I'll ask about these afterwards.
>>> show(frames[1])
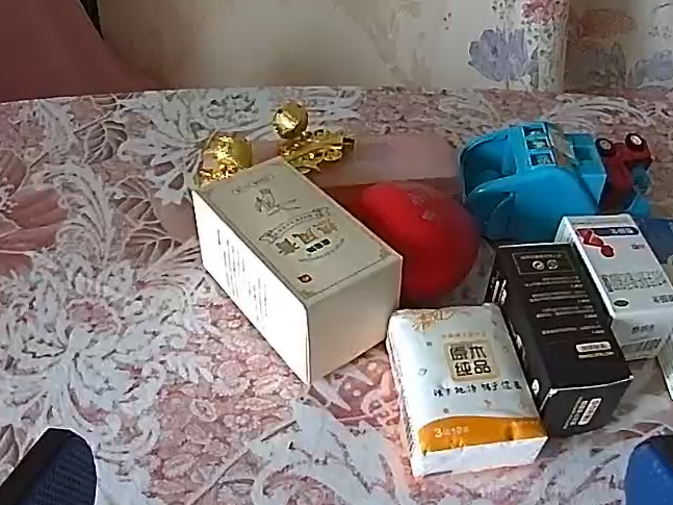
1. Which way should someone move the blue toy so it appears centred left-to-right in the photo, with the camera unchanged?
left
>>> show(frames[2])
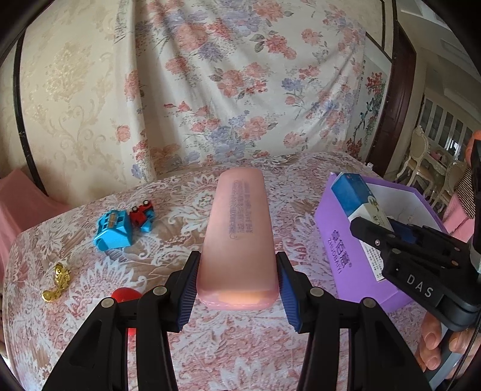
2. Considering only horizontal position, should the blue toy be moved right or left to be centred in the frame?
right
